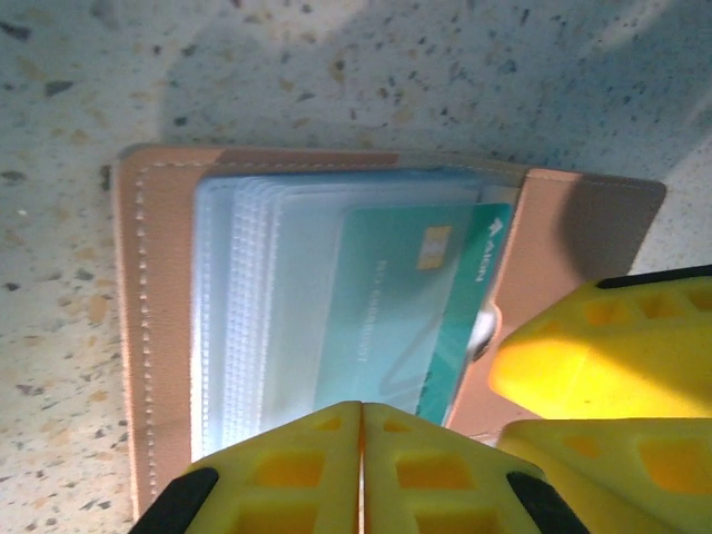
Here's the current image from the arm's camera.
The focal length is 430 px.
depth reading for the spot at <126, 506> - 102 mm.
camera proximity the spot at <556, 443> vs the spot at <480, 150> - The spot at <556, 443>.
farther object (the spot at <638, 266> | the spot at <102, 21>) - The spot at <638, 266>.
